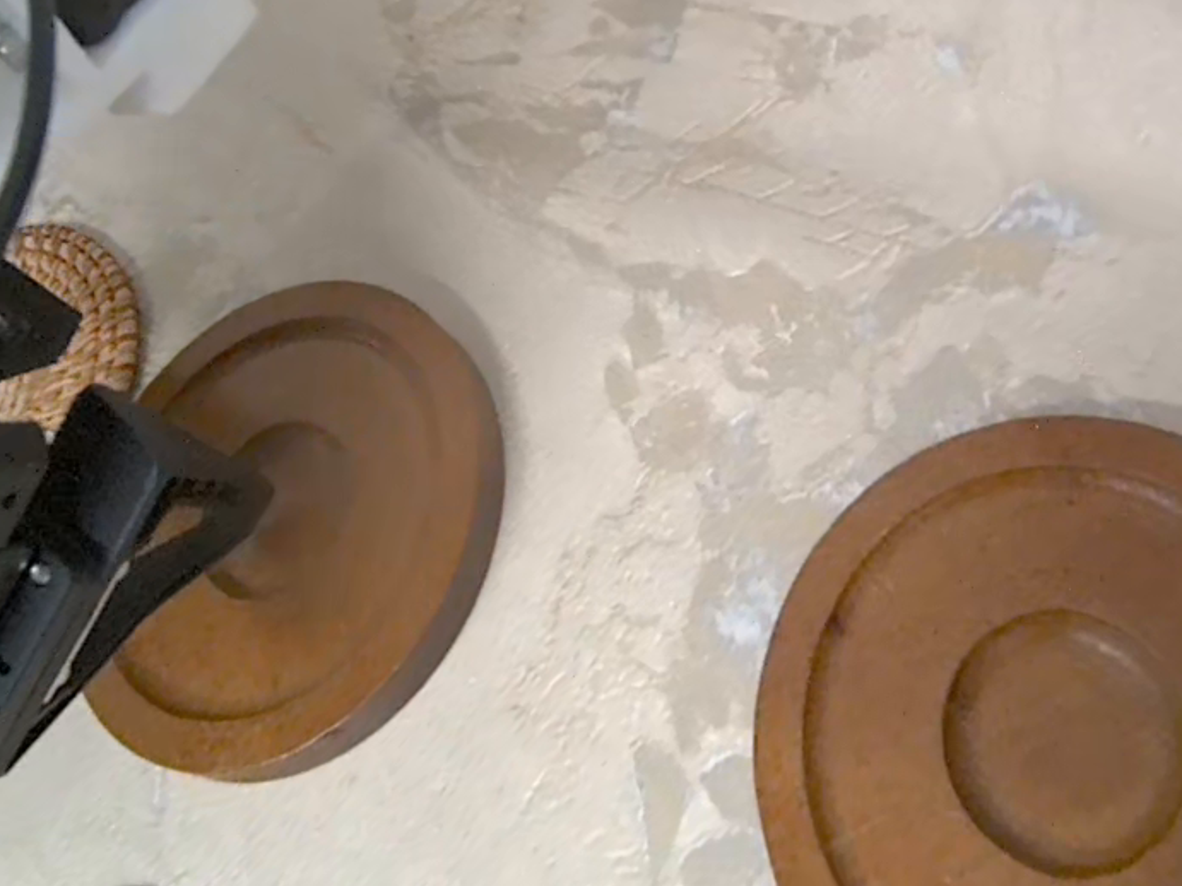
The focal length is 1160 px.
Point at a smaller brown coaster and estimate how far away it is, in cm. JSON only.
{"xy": [332, 389], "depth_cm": 27.7}
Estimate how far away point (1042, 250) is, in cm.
24.6
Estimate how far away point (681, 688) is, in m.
0.23
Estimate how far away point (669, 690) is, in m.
0.23
